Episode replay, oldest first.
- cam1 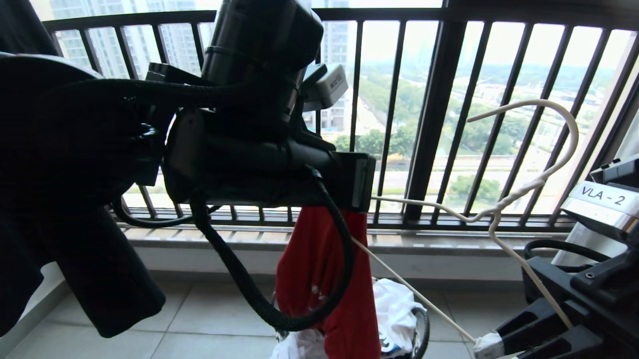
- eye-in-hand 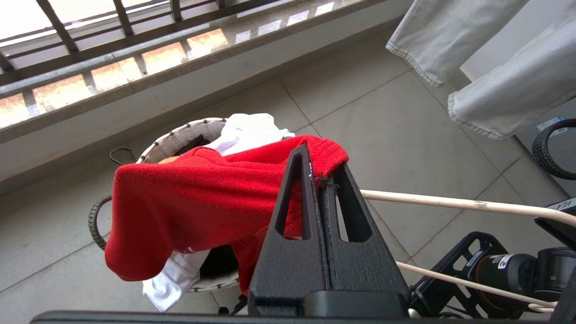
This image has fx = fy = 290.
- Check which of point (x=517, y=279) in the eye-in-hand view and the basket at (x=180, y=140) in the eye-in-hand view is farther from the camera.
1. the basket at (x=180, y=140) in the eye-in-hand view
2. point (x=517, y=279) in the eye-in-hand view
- 1. the basket at (x=180, y=140) in the eye-in-hand view
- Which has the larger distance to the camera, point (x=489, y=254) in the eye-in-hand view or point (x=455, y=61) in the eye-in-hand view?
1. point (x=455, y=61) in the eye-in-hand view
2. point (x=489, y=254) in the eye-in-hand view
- 1. point (x=455, y=61) in the eye-in-hand view
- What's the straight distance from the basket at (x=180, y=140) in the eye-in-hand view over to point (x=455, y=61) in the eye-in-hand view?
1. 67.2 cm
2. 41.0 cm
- 1. 67.2 cm
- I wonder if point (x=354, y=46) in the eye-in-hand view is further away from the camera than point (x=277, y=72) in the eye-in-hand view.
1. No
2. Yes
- 2. Yes
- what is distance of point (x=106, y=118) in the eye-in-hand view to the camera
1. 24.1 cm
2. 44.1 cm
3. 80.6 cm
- 3. 80.6 cm
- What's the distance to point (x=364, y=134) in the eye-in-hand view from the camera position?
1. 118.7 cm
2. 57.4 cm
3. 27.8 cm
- 1. 118.7 cm
